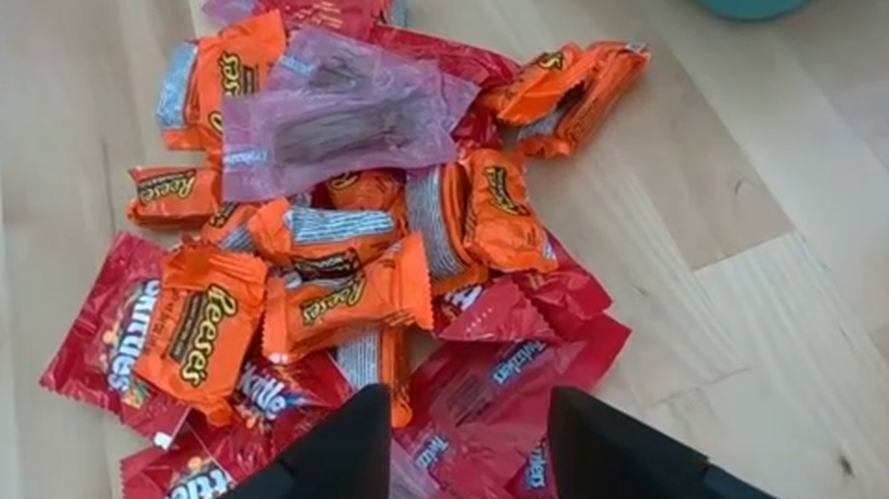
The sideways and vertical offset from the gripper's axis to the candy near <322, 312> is 0.051 metres to the left and 0.037 metres down.
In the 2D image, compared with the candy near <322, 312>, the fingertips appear lower.
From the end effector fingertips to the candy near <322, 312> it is 0.152 metres.
